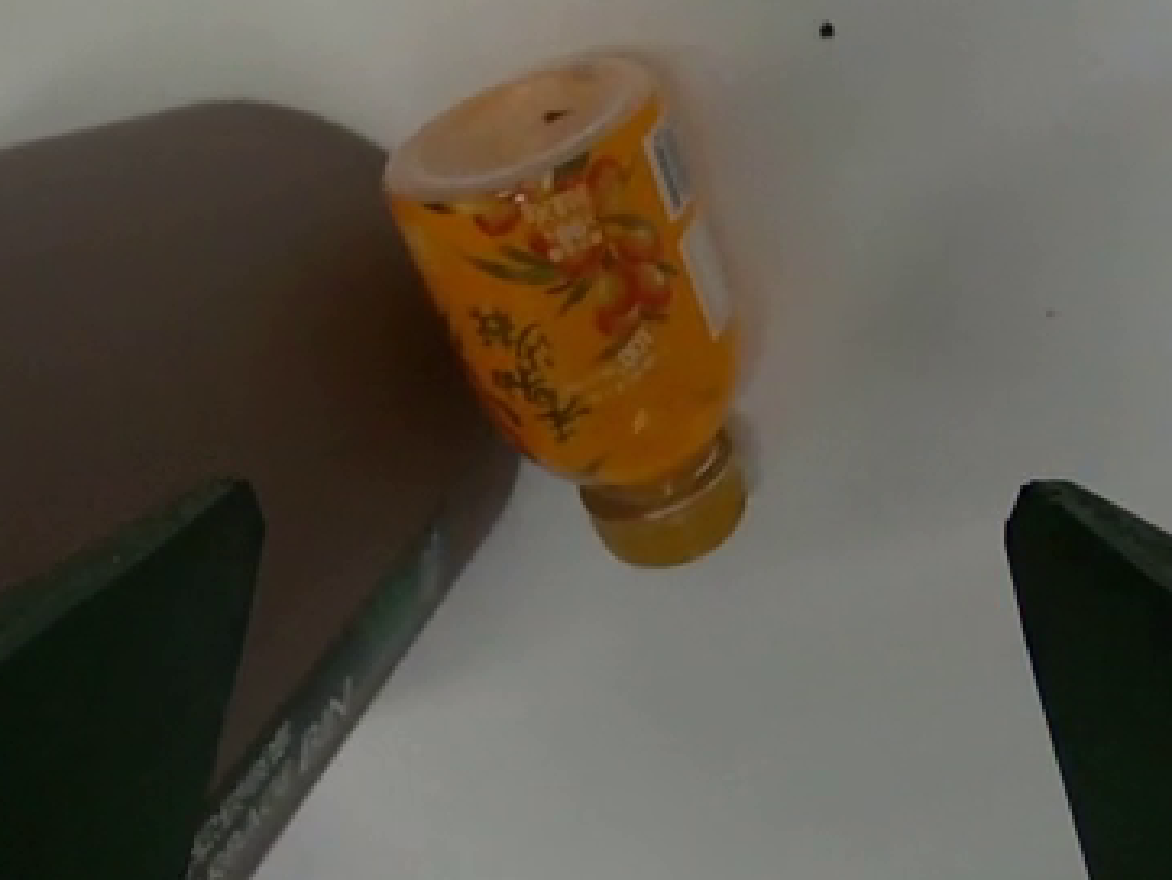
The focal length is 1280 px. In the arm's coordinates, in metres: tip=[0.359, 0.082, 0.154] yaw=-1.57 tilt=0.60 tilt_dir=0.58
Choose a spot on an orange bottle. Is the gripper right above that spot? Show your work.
Orange bottle: pixel (548, 215)
Going straight down, the gripper lands at: (893, 166)
Gap right in the image: about -0.056 m
Gap up in the image: about 0.001 m
Image right, in the arm's axes = (cos(yaw), sin(yaw)) = (cos(-1.57), sin(-1.57)) = (0.001, -1.000)
Image up, in the arm's axes = (-sin(yaw), cos(yaw)) = (1.000, 0.001)
Move = gap right * image right + gap up * image up = -0.056 * (0.001, -1.000) + 0.001 * (1.000, 0.001) = (0.001, 0.056) m
New position = tip + move = (0.359, 0.082) + (0.001, 0.056) = (0.360, 0.138) m
Length of the move = sqrt(0.001^2 + 0.056^2) = 0.056 m
Lined up (within 0.02 m)? 0.056 >= 0.02, so no
